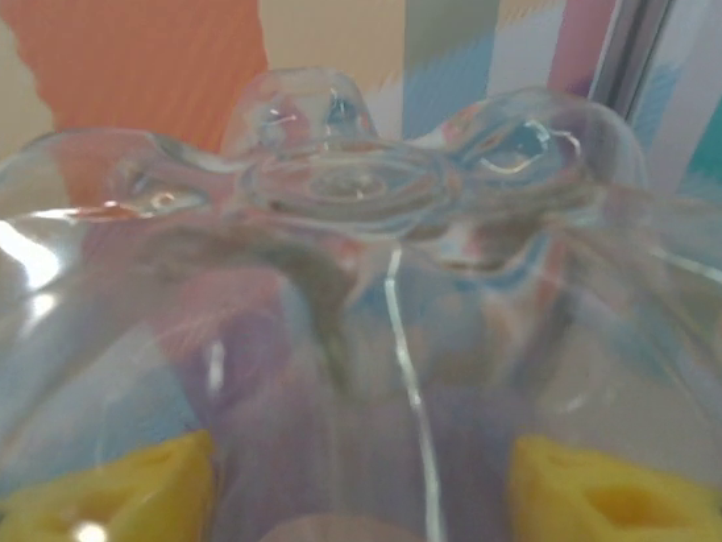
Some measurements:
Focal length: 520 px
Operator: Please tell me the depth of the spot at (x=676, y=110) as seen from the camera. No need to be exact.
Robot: 48 centimeters
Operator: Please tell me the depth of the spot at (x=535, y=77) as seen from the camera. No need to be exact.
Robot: 39 centimeters
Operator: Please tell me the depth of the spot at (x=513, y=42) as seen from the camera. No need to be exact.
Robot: 34 centimeters
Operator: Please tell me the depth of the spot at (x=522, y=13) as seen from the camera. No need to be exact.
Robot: 33 centimeters
